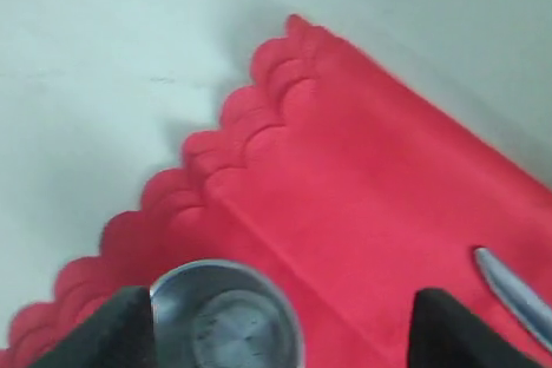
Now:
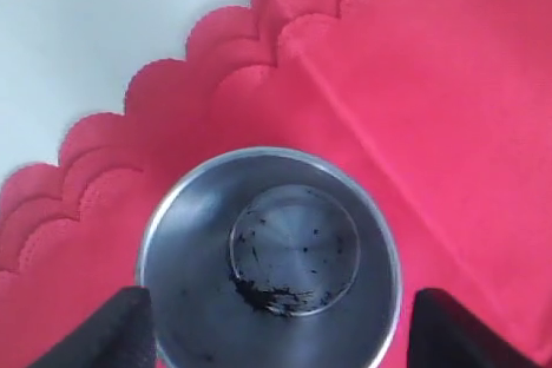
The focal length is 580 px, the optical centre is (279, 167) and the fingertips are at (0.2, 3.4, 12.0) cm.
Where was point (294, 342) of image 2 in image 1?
out of view
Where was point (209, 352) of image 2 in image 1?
out of view
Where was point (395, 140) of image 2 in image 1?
[298, 248]
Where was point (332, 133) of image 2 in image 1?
[253, 249]
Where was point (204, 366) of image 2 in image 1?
out of view
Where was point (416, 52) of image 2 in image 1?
[302, 186]
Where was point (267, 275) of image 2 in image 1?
[223, 363]
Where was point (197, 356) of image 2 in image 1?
out of view
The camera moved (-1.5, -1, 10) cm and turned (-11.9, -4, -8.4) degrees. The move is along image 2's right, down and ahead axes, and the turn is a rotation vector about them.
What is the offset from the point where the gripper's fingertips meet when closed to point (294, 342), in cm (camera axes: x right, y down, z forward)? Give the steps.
Match in image 1: out of view, so can't triangulate
Depth: about 21.5 cm
Right of the camera = (x - centre x) * depth / focal length = (294 - 279) * 21.5 / 580 = 0.6 cm
Down from the camera = (y - centre y) * depth / focal length = (342 - 167) * 21.5 / 580 = 6.5 cm
From the fingertips = (right, down, depth) - fingertips = (0.6, 6.5, 21.5) - (0.2, 3.4, 12.0) = (0.4, 3.1, 9.5) cm
Would closing now pinch that exact spot? no
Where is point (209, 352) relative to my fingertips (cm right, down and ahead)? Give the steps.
Match in image 1: out of view, so can't triangulate
Depth: about 19.0 cm
Right of the camera = (x - centre x) * depth / focal length = (209 - 279) * 19.0 / 580 = -2.3 cm
Down from the camera = (y - centre y) * depth / focal length = (352 - 167) * 19.0 / 580 = 6.1 cm
From the fingertips = (right, down, depth) - fingertips = (-2.3, 6.1, 19.0) - (0.2, 3.4, 12.0) = (-2.5, 2.7, 7.0) cm
Would closing now pinch that exact spot? no
